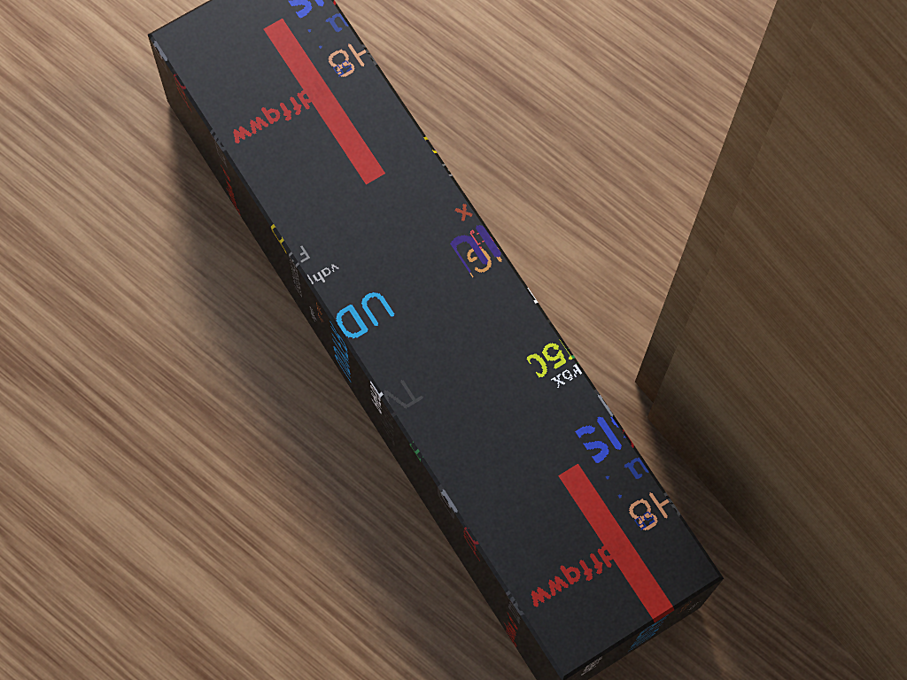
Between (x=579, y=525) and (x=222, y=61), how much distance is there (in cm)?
13.6

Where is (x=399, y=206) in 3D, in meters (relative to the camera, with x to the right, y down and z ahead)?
(-0.012, -0.030, 0.460)

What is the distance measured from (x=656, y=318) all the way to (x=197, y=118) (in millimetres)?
122

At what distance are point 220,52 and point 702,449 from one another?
145 mm

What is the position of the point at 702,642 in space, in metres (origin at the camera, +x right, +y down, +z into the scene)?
(0.058, 0.071, 0.473)

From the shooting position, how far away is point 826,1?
0.27 meters

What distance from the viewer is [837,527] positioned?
0.42 metres

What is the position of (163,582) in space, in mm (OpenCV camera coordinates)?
(-68, 57, 475)

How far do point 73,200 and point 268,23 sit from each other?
0.233 ft

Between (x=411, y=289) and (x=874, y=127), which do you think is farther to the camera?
(x=411, y=289)

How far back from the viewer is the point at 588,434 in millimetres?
445

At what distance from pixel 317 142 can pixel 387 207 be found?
0.074 ft

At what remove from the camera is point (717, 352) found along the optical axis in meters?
0.41

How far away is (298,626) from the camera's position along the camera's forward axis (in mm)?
473

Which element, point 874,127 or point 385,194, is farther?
point 385,194

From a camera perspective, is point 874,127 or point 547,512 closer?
point 874,127

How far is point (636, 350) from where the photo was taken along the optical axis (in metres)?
0.49

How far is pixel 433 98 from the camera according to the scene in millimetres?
512

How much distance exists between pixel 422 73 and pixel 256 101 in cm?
6.1

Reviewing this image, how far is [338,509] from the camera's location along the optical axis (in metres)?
0.48

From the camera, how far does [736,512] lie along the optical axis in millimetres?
476
